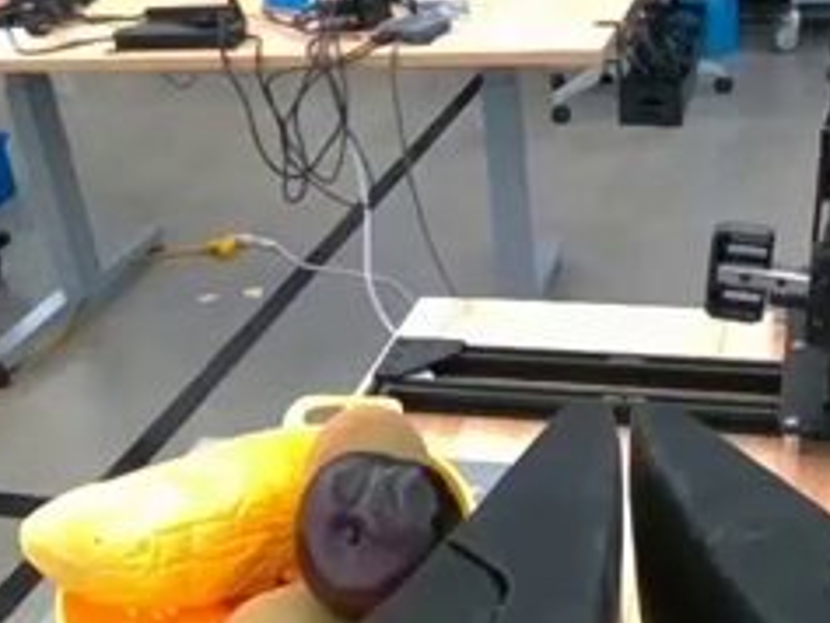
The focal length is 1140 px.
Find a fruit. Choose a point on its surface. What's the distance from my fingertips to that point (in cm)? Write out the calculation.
Where the fingertips would meet: at (629, 464), depth ≈ 11.0 cm
Fruit: at (379, 512), depth ≈ 36.8 cm
Ahead = object depth − fingertip depth = 36.8 − 11.0 = 25.8 cm
Right of the fingertips ≈ -5.7 cm
Down from the fingertips ≈ 6.1 cm
Total distance = √(ahead² + right² + down²) = √(25.8² + (-5.7)² + 6.1²) = 27.1 cm
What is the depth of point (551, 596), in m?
0.068
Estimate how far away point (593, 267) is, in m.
2.950
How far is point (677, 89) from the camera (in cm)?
226.0
